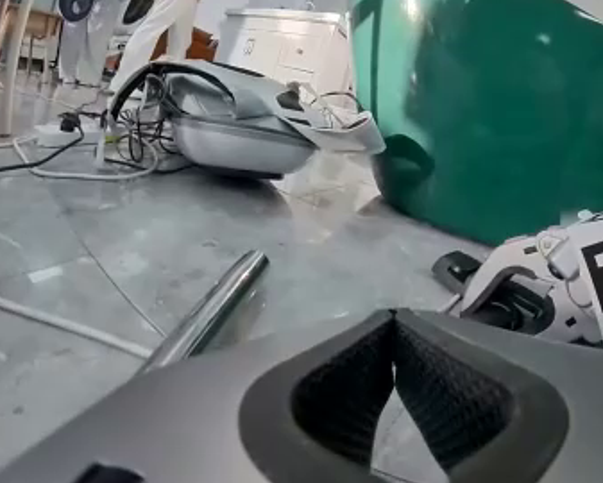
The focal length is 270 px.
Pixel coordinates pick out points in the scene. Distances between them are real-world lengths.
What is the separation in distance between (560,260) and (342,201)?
21.05 inches

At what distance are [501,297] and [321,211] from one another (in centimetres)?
38.3

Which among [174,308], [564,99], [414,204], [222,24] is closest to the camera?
[174,308]

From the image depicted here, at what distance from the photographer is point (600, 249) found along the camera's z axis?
11.0 centimetres

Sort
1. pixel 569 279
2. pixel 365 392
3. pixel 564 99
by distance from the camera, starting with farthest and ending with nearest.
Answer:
1. pixel 564 99
2. pixel 569 279
3. pixel 365 392

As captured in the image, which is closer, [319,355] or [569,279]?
[319,355]

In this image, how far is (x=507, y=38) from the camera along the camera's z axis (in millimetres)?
300

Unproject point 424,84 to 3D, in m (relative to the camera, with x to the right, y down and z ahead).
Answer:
(0.232, -0.309, 0.434)

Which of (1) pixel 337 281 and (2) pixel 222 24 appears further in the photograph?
(2) pixel 222 24

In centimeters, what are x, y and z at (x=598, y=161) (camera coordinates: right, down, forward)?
(58.9, -13.2, 31.5)

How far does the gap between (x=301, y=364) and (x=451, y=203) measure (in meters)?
0.560

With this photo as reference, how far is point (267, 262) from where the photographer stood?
0.296m

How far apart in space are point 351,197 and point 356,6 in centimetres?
48.9

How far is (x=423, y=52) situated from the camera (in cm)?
40.4

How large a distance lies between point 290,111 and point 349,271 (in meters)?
0.349

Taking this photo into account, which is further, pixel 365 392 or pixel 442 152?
pixel 442 152

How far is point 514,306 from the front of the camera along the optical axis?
0.732 feet

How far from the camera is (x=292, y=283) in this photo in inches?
12.84

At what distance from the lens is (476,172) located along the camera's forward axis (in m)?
0.456

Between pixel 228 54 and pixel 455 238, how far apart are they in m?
2.058

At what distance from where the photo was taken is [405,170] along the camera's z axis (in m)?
0.568

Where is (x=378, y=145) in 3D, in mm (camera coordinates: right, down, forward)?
(134, -172, 454)

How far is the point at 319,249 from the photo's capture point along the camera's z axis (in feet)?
1.348
